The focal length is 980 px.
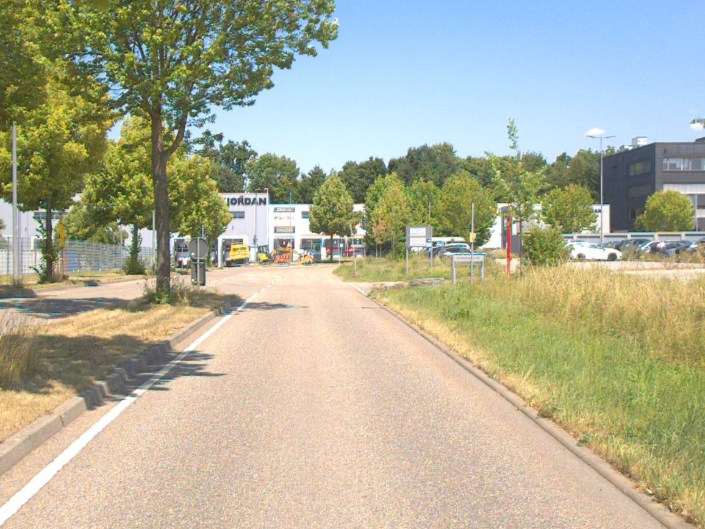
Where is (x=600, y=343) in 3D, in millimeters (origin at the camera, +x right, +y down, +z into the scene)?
(3197, 971, 12792)

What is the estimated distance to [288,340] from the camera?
52.2 ft

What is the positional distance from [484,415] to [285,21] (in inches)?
623

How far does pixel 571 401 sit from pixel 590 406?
0.62ft

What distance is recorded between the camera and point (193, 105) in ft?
79.4

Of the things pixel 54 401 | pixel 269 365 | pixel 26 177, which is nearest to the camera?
pixel 54 401

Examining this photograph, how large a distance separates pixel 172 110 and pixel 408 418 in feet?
45.5

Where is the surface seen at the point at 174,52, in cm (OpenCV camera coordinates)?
(-384, -435, 2106)

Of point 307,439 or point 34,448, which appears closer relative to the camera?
point 34,448

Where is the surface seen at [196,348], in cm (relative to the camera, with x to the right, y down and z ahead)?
(-229, 118, 1445)

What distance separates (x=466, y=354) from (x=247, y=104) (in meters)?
10.2

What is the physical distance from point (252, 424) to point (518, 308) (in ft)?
39.6

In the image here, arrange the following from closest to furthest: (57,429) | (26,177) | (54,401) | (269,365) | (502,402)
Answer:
1. (57,429)
2. (54,401)
3. (502,402)
4. (269,365)
5. (26,177)

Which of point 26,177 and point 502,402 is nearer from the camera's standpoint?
point 502,402

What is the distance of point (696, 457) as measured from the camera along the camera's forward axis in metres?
6.30

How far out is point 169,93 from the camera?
19655mm

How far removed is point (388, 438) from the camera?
25.6 feet

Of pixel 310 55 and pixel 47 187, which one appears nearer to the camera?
pixel 310 55

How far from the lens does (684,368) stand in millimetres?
10737

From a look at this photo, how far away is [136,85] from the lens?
19.1 m

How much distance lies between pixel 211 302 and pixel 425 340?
31.0ft

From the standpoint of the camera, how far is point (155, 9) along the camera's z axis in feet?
63.9

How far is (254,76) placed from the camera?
21.3 m
